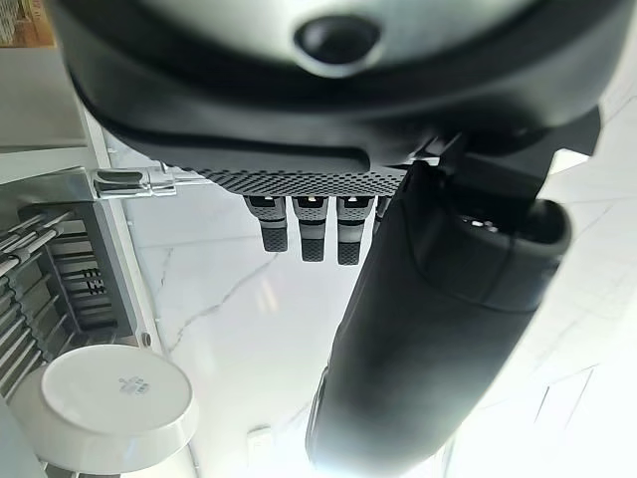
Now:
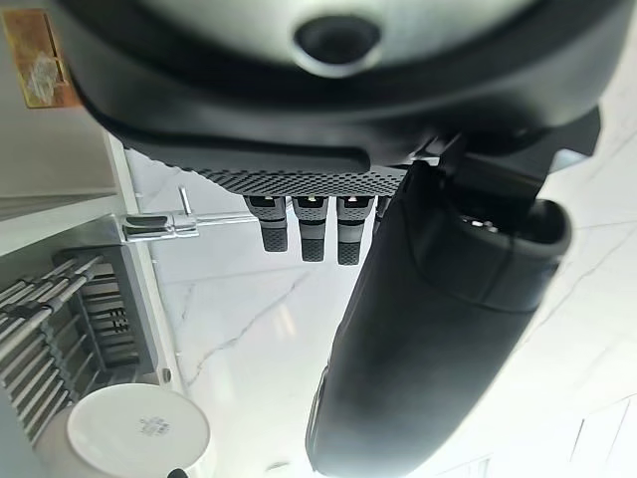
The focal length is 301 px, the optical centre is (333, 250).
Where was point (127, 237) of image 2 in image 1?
[100, 193]
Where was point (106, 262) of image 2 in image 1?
[76, 218]
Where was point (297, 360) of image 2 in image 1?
[279, 328]
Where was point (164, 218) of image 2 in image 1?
[139, 174]
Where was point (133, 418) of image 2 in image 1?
[112, 378]
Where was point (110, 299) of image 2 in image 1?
[84, 259]
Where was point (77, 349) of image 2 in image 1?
[49, 309]
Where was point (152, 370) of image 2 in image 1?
[131, 334]
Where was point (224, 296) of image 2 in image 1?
[205, 262]
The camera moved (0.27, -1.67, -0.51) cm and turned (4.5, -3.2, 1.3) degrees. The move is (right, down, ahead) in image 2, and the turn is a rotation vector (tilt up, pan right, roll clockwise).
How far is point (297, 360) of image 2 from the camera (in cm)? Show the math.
Match in image 1: (279, 328)
Lens distortion: small
Without the rotation = (279, 328) rotated by (-4.5, 3.2, -1.3) degrees = (297, 354)
Shift in y = 354 - 360 = -6 px, too small to triangulate
Estimated depth ≈ 72.1 cm
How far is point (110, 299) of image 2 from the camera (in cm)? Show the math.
Match in image 1: (84, 259)
Lens distortion: small
Without the rotation = (84, 259) rotated by (-4.5, 3.2, -1.3) degrees = (110, 287)
Shift in y = 287 - 299 = -12 px
Pixels from centre = 287 - 250 = 37 px
Depth = (focal length × move down - pixels from centre × move ahead) / shift = (301 × (-1.67) - 37 × (-0.51)) / (-12) = (-502.67 - (-18.87)) / (-12) = -483.8 / (-12) = 40.3 cm
